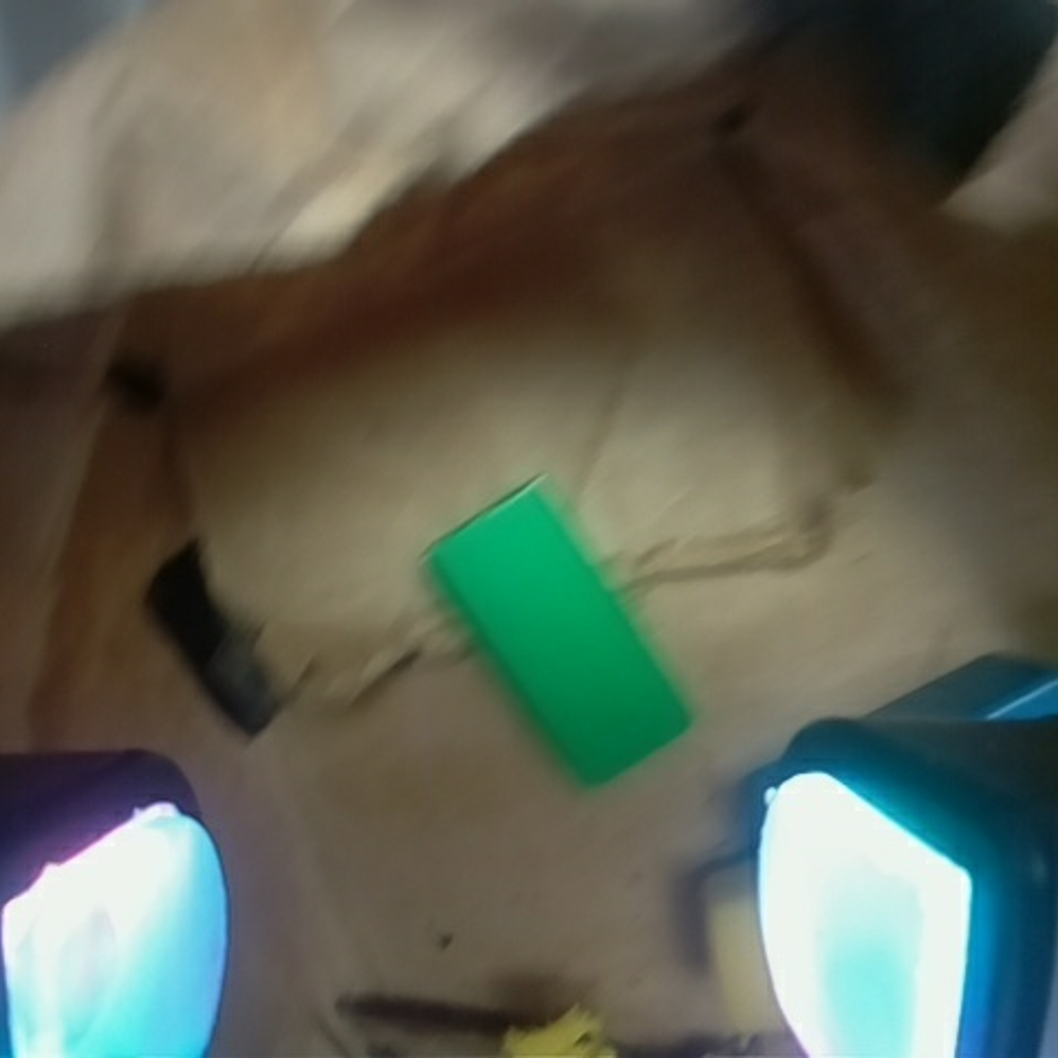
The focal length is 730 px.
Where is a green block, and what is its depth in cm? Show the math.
Location: (516, 571)
Endpoints: (481, 516), (637, 761)
Span in pixels = sqrt((637 - 481)^2 + (761 - 516)^2) = 290 px
True span ≈ 6.0 cm
Distance = focal length * true span / span in pixels = 730 * 6.0 / 290 = 15.1 cm
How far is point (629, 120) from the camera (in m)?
0.166
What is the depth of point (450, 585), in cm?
15.3
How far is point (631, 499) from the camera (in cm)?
16.6
